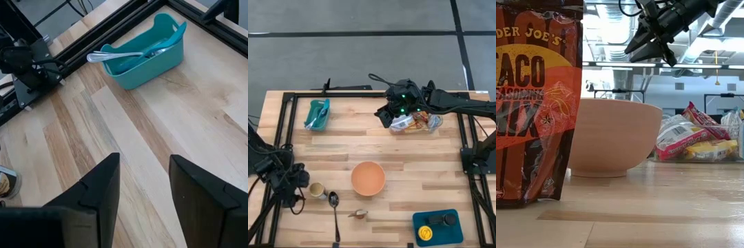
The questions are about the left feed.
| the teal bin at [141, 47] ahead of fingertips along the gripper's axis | 39.8 centimeters |
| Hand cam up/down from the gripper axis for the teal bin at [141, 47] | up |
